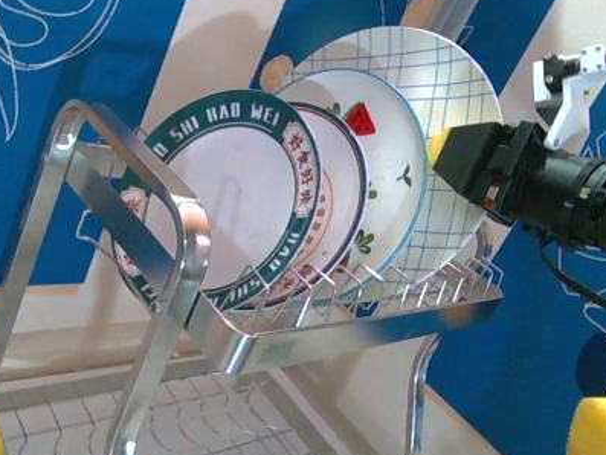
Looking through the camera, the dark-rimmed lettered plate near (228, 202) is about 0.444 m away.
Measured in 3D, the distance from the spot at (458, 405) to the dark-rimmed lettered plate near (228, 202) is 0.544 m.
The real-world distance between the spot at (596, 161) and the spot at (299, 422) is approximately 0.527 m.
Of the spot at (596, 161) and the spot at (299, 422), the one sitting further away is the spot at (299, 422).
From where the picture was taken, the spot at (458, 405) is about 0.839 m away.
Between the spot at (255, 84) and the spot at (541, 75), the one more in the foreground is the spot at (541, 75).
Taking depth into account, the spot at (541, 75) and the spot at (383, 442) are 0.647 m apart.
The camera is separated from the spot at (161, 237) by 0.456 m.
